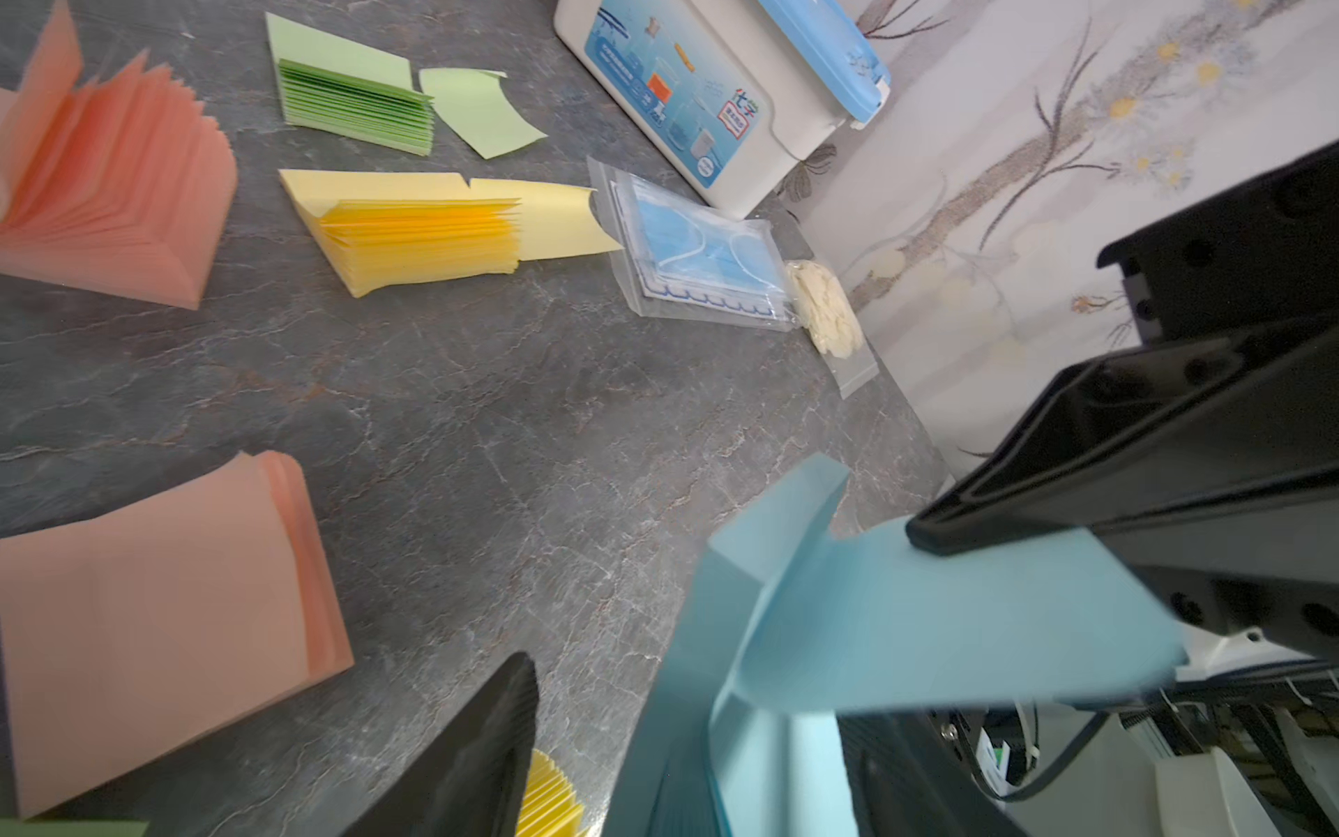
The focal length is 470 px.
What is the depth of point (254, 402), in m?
0.202
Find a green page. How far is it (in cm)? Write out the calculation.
Location: (471, 106)
Endpoints: (452, 68), (511, 151)
Size in the image = sqrt((511 - 452)^2 + (151 - 68)^2) = 102 px
True size: about 7.6 cm
Distance = focal length * true size / size in the image = 470 * 7.6 / 102 = 35.0 cm
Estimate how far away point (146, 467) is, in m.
0.174
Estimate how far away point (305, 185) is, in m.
0.255
